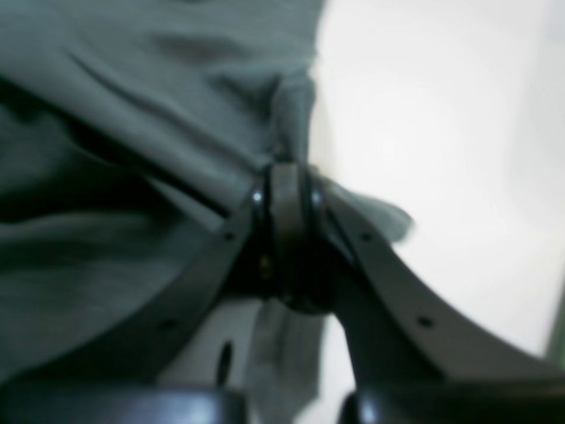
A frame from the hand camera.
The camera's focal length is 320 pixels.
[request] Let me know the depth of the point at column 528, row 214. Use centimetres.
[reply] 23.2
[request] From the camera's point of view, which is nearer: the point at column 552, row 246 or the point at column 1, row 212?
[reply] point at column 1, row 212
[request] Which of the point at column 440, row 312 and the point at column 420, row 23 is at the greater distance from the camera?
[reply] point at column 420, row 23
[request] From the point at column 552, row 246, how far is the point at column 515, row 143? Use centimetres.
[reply] 8.3
[request] How far is the point at column 515, row 143 from me, looking through this camera? Use centimetres.
[reply] 23.7
